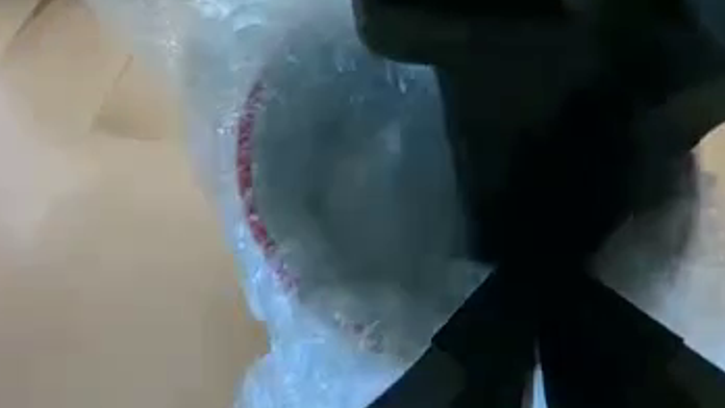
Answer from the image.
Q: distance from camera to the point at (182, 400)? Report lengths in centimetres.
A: 21.1 cm
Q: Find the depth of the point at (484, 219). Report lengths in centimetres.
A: 11.7 cm
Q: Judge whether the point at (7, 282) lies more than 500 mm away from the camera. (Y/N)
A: N
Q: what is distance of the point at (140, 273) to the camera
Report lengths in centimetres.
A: 23.3 cm
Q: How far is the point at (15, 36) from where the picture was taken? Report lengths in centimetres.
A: 28.9 cm
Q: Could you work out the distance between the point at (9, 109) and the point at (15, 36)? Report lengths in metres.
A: 0.039 m
